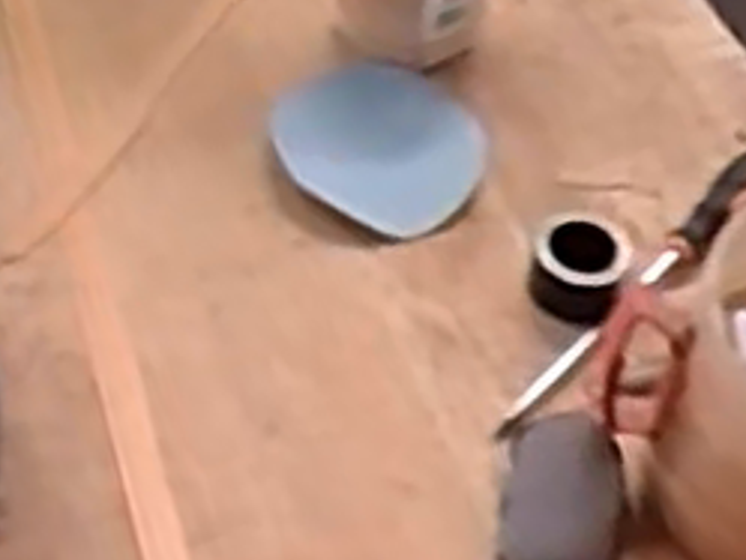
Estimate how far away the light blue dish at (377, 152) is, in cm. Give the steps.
Edge pixels: (269, 144), (487, 144)
Physical size ≈ 11.5 cm
Size in the image = 487 - 269 = 218 px
Focal length ≈ 1780 px
Depth = focal length * physical size / size in the image = 1780 * 11.5 / 218 = 93.9 cm
